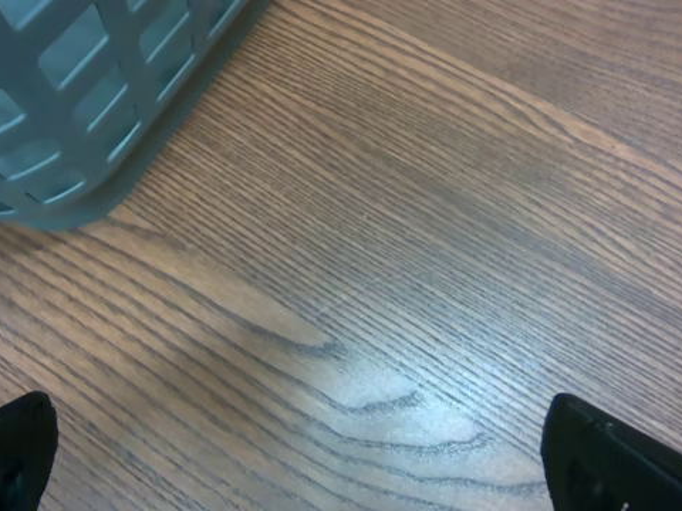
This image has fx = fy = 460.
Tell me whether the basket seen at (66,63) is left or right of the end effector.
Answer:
With respect to the fingers, the basket is located on the left.
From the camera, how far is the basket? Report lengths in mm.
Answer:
The range from the camera to the basket is 123 millimetres.
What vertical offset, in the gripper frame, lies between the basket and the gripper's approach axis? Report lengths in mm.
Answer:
The gripper's vertical error to the basket, expressed in its own frame, is 65 millimetres up.
